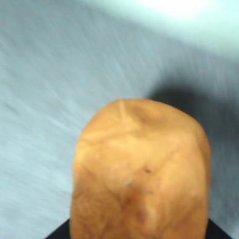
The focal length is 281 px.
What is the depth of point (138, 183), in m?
0.080
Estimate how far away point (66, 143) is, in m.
0.172
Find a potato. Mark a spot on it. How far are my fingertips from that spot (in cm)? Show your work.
Where the fingertips would meet: at (135, 216), depth: about 12.3 cm
Potato: at (141, 199), depth: about 7.7 cm
Forward = object depth - fingertip depth = 7.7 - 12.3 = -4.6 cm
Right of the fingertips: about 0.1 cm
Down from the fingertips: about -1.6 cm
Straight-line distance = sqrt(forward^2 + right^2 + down^2) = sqrt((-4.6)^2 + 0.1^2 + (-1.6)^2) = 4.9 cm
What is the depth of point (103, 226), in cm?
7.8
